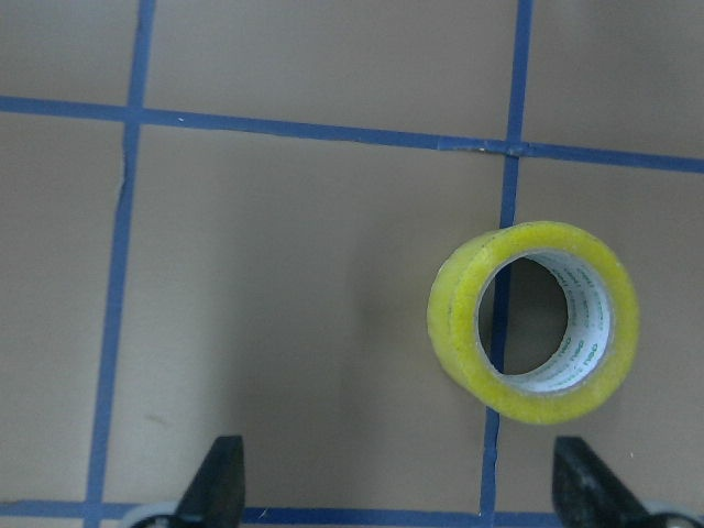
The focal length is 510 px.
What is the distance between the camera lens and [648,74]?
1.133 ft

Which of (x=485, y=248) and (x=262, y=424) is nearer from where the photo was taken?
(x=485, y=248)

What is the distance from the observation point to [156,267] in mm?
314

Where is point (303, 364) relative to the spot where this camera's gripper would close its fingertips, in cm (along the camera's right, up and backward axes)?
(-4.5, -0.4, -15.9)

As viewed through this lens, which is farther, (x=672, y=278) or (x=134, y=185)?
(x=672, y=278)

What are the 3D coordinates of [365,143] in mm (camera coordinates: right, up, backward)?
(7, 79, -327)

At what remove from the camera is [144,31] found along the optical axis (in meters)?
0.32

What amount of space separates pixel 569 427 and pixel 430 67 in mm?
252

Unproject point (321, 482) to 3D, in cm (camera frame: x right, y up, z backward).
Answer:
(-2.1, -13.5, -31.7)

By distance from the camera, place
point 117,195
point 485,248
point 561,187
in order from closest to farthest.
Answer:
1. point 485,248
2. point 117,195
3. point 561,187

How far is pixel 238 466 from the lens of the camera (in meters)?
0.14

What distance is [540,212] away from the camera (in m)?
0.34

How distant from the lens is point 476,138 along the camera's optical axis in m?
0.33

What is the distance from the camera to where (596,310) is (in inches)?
11.86

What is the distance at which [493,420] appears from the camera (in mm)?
329

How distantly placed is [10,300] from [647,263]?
405 millimetres

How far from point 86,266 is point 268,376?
0.13 meters

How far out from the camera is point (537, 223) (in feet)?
0.94

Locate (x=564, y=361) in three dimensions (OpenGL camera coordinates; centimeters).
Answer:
(13.0, -5.9, -31.6)

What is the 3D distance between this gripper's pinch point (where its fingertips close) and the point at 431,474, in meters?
0.18

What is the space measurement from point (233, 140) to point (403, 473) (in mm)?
235

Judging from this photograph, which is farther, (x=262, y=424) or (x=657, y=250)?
(x=657, y=250)

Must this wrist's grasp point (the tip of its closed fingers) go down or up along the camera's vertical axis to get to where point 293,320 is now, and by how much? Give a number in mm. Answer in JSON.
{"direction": "up", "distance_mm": 23}

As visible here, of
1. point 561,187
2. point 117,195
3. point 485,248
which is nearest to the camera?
point 485,248

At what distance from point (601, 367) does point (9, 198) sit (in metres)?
0.36

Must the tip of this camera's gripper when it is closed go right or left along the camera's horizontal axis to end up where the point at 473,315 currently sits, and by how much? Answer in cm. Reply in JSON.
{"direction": "right", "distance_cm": 5.3}

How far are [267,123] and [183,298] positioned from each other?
12.1cm
